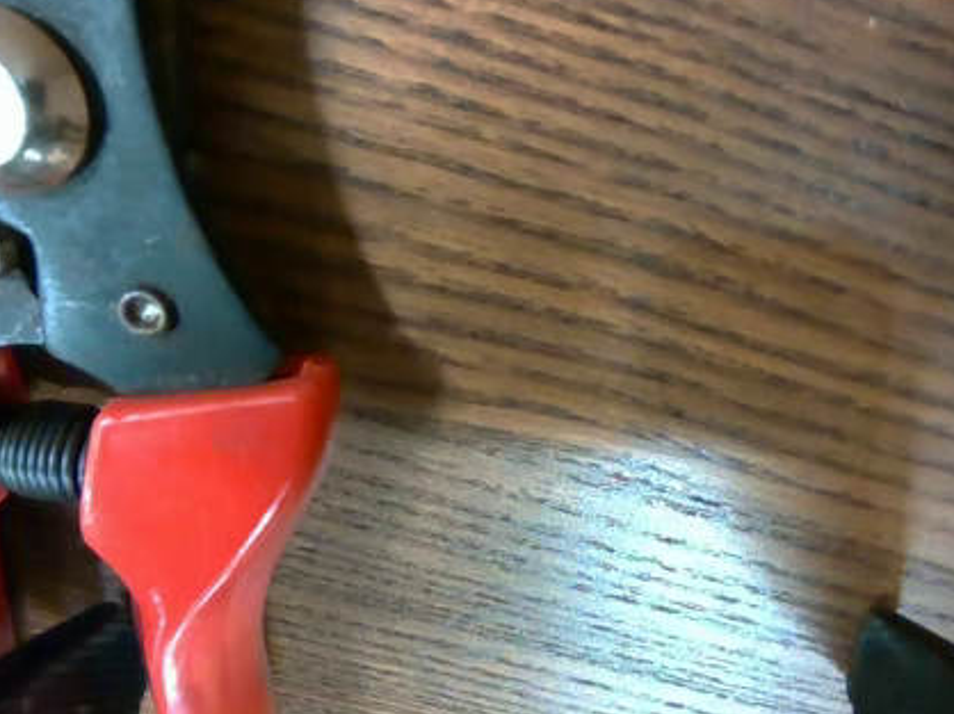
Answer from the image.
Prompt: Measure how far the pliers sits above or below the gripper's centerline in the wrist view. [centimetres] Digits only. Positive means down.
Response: -5.5

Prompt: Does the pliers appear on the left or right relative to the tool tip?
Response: left

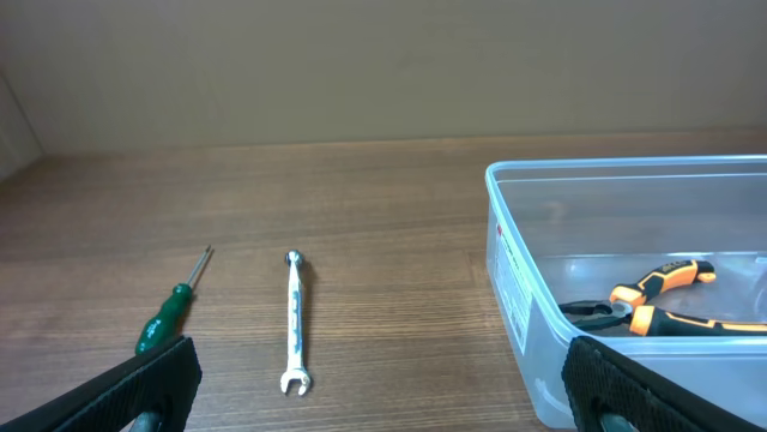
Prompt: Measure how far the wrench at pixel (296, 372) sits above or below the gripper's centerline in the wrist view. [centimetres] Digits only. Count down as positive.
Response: 14.3

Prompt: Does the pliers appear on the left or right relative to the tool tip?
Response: right

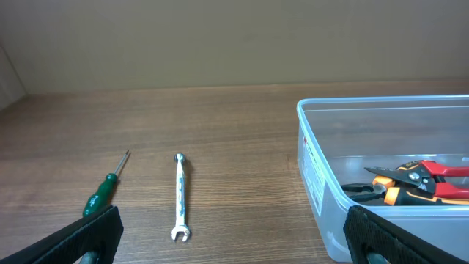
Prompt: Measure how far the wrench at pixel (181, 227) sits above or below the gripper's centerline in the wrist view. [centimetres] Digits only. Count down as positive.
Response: 14.3

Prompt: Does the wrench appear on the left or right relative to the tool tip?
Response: left

